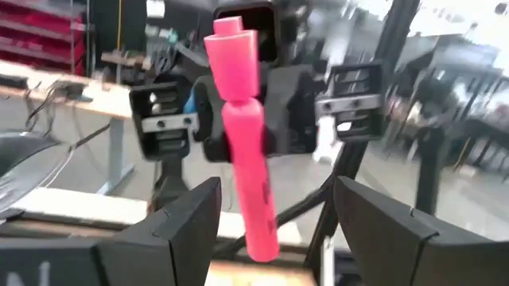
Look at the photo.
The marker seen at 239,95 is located four centimetres from the end effector's fingertips.
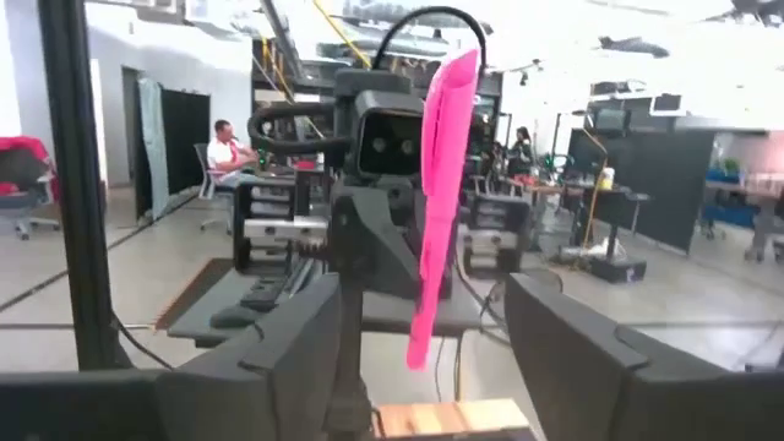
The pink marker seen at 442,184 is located six centimetres from the end effector's fingertips.
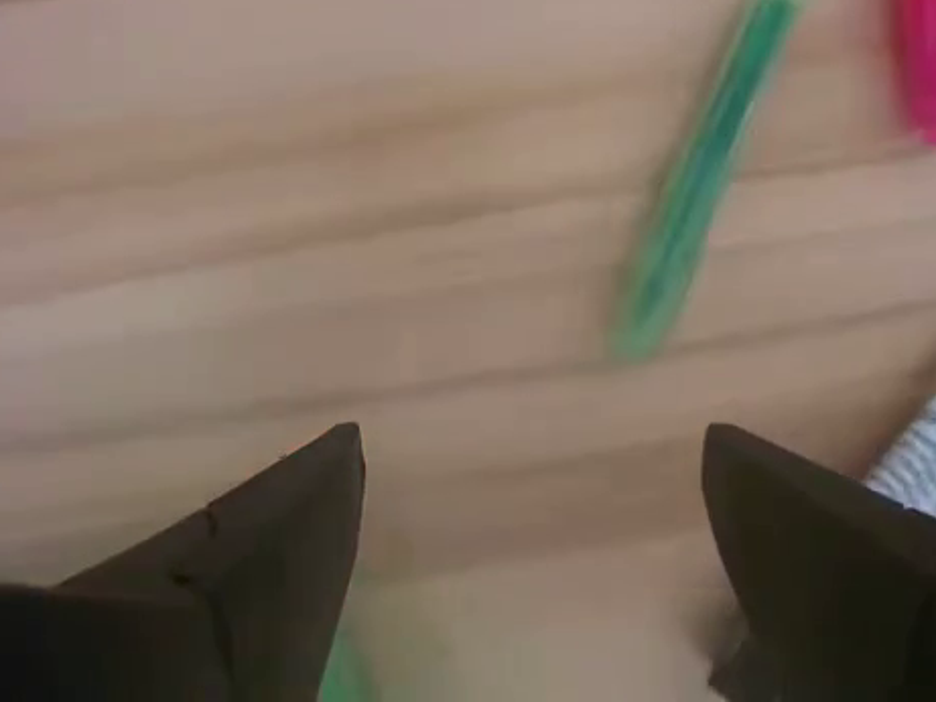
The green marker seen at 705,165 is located eight centimetres from the end effector's fingertips.
